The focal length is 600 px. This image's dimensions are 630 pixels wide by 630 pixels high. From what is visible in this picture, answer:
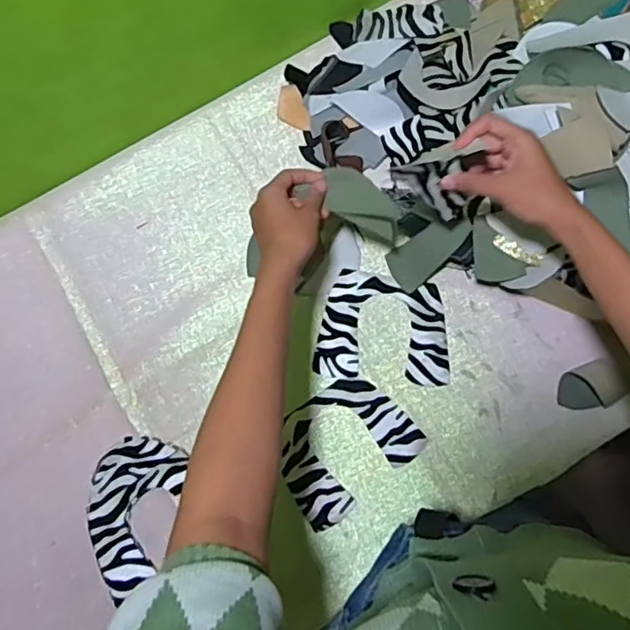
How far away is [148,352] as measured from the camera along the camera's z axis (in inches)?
28.36

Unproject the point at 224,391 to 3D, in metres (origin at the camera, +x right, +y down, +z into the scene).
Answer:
(-0.065, 0.054, 0.450)

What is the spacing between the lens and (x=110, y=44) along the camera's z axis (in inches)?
23.98

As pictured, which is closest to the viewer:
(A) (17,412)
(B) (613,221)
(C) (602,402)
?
(B) (613,221)

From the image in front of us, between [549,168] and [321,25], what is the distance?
40.2 cm

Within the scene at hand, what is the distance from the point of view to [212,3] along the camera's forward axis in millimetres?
620

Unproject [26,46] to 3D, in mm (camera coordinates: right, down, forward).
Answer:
(-274, -256, 561)

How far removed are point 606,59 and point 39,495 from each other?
78.6cm

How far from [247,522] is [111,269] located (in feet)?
1.455

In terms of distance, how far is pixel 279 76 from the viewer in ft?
2.469

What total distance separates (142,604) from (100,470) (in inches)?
15.78

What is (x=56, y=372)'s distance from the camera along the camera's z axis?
0.729 metres

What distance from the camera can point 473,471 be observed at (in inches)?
26.34

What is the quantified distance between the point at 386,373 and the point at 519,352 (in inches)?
6.10

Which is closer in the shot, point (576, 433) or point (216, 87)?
point (576, 433)

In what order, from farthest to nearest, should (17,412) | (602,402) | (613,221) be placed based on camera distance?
(17,412) > (602,402) > (613,221)

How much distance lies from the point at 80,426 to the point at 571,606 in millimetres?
576

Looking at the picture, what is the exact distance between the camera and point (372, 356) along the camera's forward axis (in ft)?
2.299

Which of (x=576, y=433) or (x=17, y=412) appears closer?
(x=576, y=433)

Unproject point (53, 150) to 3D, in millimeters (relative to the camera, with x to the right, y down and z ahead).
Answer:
(-313, -200, 721)

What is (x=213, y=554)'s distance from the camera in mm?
365

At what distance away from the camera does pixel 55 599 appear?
702 mm

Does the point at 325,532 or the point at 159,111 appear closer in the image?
the point at 325,532
